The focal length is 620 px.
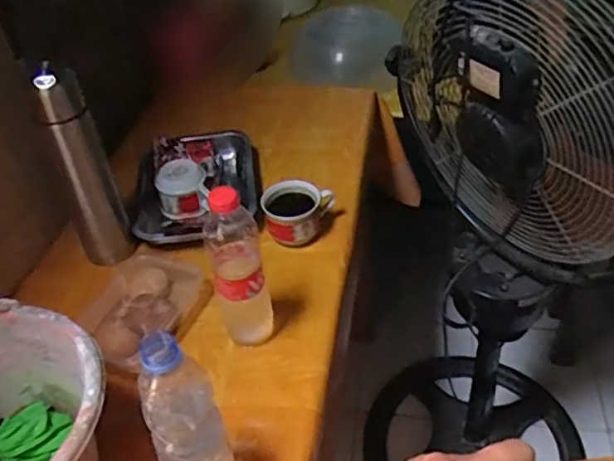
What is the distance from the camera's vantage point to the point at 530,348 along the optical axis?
172.0cm

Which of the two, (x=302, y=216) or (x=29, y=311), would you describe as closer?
(x=29, y=311)

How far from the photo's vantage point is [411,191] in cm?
139.6

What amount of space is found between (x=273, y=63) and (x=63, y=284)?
0.89 meters

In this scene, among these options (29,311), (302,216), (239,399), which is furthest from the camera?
(302,216)

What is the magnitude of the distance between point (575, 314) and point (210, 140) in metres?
1.15

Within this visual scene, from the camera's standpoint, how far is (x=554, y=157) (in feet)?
2.62

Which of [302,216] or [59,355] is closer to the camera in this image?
[59,355]

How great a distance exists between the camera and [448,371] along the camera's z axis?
5.076ft

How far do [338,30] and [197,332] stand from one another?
0.90m

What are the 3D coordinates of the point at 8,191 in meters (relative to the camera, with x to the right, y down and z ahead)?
(-0.503, -0.065, 1.052)

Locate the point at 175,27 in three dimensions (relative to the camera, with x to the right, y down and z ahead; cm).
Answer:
(-26.9, -41.4, 127.3)

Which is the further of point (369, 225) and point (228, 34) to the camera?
point (369, 225)

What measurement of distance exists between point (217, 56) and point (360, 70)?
348mm

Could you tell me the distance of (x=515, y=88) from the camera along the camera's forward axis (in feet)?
2.48

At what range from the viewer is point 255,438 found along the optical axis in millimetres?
706

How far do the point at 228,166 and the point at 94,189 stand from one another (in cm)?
28.4

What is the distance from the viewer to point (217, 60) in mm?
1421

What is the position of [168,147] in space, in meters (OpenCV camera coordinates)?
(-0.241, -0.144, 1.080)

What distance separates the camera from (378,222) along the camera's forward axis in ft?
5.04

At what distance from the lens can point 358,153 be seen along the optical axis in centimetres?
115.8

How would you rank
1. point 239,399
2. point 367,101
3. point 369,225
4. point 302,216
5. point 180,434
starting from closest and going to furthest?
point 180,434 → point 239,399 → point 302,216 → point 367,101 → point 369,225

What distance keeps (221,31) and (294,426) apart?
0.93 m
